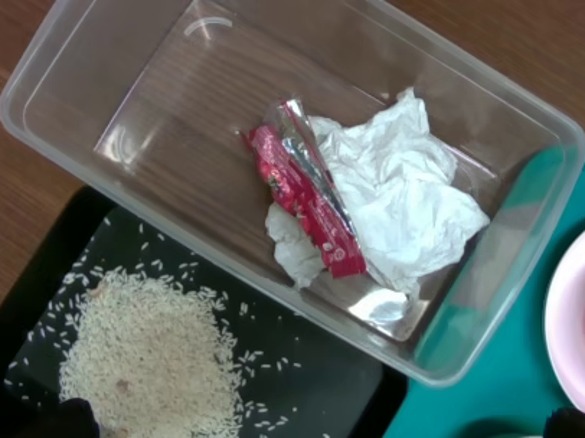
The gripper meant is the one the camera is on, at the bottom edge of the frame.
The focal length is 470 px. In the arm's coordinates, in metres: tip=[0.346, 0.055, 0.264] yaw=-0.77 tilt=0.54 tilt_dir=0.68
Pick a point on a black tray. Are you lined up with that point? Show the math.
Black tray: pixel (345, 391)
Going straight down, the gripper lands at: (295, 331)
Error right in the picture ≈ 0.039 m
Error up in the picture ≈ -0.046 m
Picture right, in the arm's axes = (cos(yaw), sin(yaw)) = (cos(-0.77), sin(-0.77)) = (0.718, -0.696)
Picture up, in the arm's axes = (-sin(yaw), cos(yaw)) = (0.696, 0.718)
Move = error right · picture right + error up · picture up = 0.039 · (0.718, -0.696) + (-0.046) · (0.696, 0.718) = (-0.004, -0.060) m
New position = tip + move = (0.346, 0.055) + (-0.004, -0.060) = (0.342, -0.005) m
Length of the move = √((-0.004)² + (-0.060)²) = 0.060 m
Lined up (within 0.02 m)? 0.060 ≥ 0.02, so no
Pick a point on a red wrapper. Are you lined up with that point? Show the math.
Red wrapper: pixel (281, 139)
Going straight down, the gripper lands at: (295, 331)
Error right in the picture ≈ -0.013 m
Error up in the picture ≈ 0.135 m
Picture right, in the arm's axes = (cos(yaw), sin(yaw)) = (cos(-0.77), sin(-0.77)) = (0.718, -0.696)
Picture up, in the arm's axes = (-sin(yaw), cos(yaw)) = (0.696, 0.718)
Move = error right · picture right + error up · picture up = -0.013 · (0.718, -0.696) + 0.135 · (0.696, 0.718) = (0.085, 0.106) m
New position = tip + move = (0.346, 0.055) + (0.085, 0.106) = (0.431, 0.161) m
Length of the move = √(0.085² + 0.106²) = 0.136 m
Lined up (within 0.02 m)? 0.136 ≥ 0.02, so no
